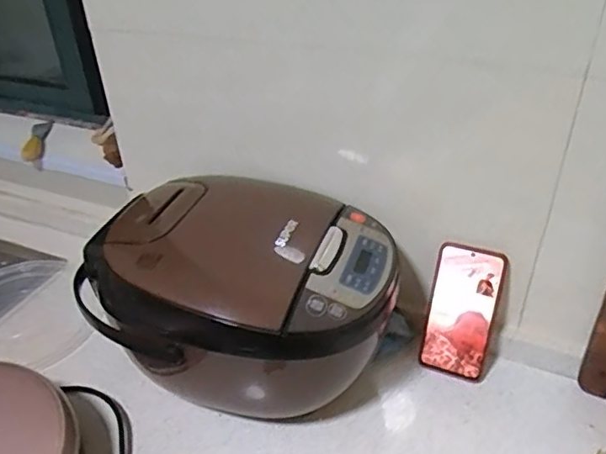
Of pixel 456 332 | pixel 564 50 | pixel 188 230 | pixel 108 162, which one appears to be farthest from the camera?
pixel 108 162

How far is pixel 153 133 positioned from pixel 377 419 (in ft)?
1.739

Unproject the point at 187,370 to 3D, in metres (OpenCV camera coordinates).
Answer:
(-0.143, 0.177, 0.691)

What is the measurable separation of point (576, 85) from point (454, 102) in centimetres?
12.5

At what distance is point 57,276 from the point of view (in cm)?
90.5

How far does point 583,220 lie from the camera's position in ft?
1.997

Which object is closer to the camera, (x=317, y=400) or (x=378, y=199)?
(x=317, y=400)

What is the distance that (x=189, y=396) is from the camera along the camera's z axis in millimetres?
687

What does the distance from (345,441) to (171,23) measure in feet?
1.809

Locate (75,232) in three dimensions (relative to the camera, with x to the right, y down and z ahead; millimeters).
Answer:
(-415, 10, 1013)

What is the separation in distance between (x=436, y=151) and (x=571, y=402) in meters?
0.337

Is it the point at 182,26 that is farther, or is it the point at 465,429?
the point at 182,26

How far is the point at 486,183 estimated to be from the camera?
2.082 feet

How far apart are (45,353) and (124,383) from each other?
0.432 feet

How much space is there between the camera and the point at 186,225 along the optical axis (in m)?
0.627

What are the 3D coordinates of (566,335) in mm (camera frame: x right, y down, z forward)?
(312, 129, 685)

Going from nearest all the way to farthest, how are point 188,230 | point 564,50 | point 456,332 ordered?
1. point 564,50
2. point 188,230
3. point 456,332

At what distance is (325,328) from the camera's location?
54.2 centimetres

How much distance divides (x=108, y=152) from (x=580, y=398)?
2.439 ft

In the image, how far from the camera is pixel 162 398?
702mm

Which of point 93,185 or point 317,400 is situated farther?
point 93,185

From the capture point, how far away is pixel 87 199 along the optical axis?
946 mm

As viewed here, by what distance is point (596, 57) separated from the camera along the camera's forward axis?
1.669 ft
